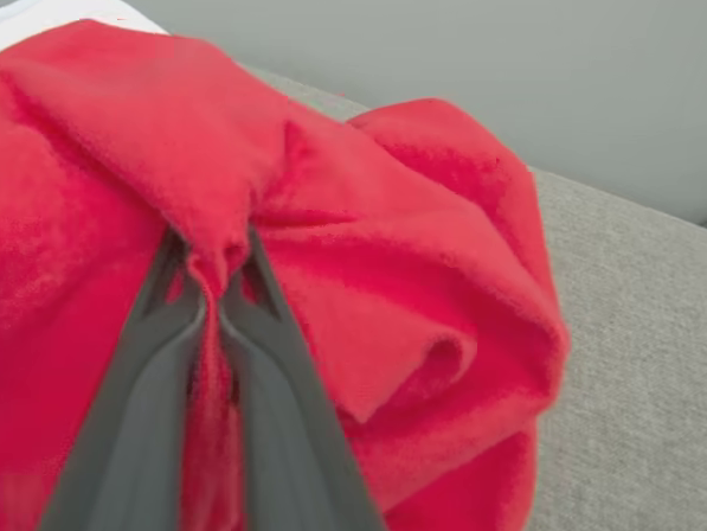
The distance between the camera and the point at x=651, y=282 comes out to two hundred twelve millimetres.
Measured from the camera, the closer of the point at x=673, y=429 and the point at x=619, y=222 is the point at x=673, y=429.
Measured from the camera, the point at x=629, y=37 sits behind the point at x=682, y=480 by two hundred ninety-nine millimetres.
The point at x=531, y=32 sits four hundred seventy-eight millimetres from the camera.
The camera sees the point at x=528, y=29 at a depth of four hundred seventy-six millimetres.
